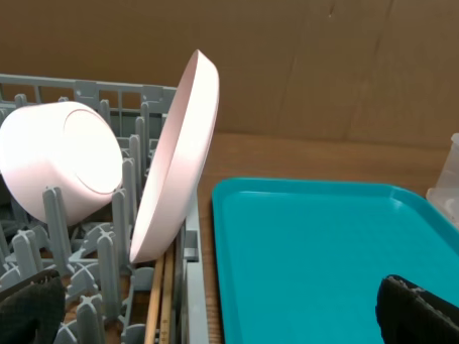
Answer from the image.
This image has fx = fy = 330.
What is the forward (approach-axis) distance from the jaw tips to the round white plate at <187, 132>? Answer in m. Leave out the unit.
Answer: 0.120
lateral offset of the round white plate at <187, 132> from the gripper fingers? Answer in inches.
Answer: 0.8 to the left
